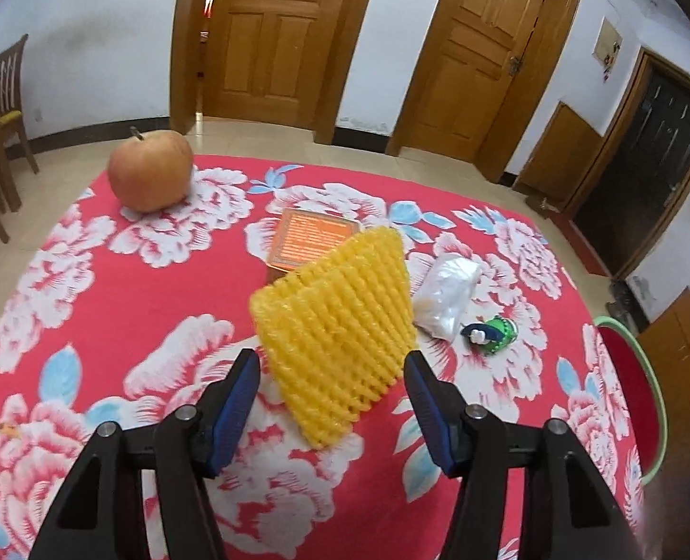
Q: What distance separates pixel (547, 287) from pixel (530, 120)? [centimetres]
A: 205.2
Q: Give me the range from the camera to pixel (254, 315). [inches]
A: 3.6
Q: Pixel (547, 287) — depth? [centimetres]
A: 26.0
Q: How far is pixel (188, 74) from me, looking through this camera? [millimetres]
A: 1175
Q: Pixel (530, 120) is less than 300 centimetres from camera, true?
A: Yes
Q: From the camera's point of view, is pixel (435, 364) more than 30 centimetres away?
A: No
